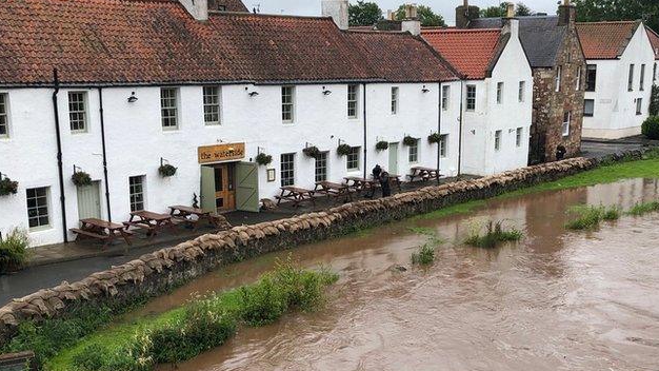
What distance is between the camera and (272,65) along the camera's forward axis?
27910 millimetres

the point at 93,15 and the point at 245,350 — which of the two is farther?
the point at 93,15

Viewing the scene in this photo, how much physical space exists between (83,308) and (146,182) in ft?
26.8

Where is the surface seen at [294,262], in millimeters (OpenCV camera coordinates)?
(-1025, 2276, 21971)

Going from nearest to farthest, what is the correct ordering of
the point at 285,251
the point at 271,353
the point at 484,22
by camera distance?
the point at 271,353
the point at 285,251
the point at 484,22

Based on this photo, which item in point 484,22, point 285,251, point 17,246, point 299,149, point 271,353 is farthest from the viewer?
point 484,22

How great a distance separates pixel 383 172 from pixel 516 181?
7292 mm

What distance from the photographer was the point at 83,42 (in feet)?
76.8

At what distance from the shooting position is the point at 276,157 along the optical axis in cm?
2792

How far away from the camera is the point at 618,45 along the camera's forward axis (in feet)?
158

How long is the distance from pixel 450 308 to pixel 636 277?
19.6ft

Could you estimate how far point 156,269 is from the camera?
1870 centimetres

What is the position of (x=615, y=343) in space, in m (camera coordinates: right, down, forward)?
(6.14, 3.38, 15.60)

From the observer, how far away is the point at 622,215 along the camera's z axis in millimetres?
28626

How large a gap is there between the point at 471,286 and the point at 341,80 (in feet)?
40.8

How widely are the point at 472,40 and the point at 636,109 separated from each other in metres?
20.4

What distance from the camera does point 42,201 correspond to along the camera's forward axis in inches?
869

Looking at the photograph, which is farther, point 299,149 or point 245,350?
point 299,149

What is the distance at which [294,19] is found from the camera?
31.0 metres

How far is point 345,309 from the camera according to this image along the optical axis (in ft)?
59.4

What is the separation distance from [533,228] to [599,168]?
14924 millimetres

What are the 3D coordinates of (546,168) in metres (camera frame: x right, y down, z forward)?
(10.68, -0.86, 36.16)

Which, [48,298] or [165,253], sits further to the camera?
[165,253]
